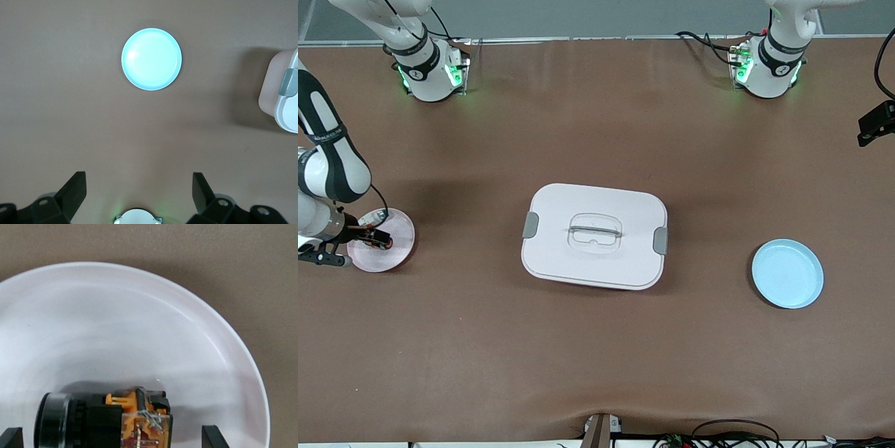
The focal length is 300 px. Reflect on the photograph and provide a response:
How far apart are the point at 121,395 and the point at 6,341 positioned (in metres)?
0.071

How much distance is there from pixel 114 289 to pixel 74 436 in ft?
0.253

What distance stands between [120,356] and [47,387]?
0.153 feet

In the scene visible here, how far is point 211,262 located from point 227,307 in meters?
0.026

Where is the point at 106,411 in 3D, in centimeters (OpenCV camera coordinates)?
(-2.2, 3.8, 15.4)

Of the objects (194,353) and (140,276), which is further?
(194,353)

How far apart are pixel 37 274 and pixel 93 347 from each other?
0.049 metres

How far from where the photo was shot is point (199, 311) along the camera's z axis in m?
0.156

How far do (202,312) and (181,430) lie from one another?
0.239 ft

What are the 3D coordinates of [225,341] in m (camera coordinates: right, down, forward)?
(0.040, 0.003, 0.162)

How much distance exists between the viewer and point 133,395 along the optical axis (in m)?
0.173

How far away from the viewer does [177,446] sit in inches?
7.31

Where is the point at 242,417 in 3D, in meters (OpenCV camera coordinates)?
(0.052, 0.046, 0.176)

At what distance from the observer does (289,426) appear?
187 millimetres

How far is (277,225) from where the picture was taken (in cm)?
15.6

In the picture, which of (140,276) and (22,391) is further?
(22,391)

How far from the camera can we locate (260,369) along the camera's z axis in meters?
0.177

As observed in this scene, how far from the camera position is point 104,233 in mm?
154

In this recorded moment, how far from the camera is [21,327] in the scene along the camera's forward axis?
162 millimetres

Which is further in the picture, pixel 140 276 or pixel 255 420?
pixel 255 420

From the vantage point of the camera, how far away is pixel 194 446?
18.5 cm
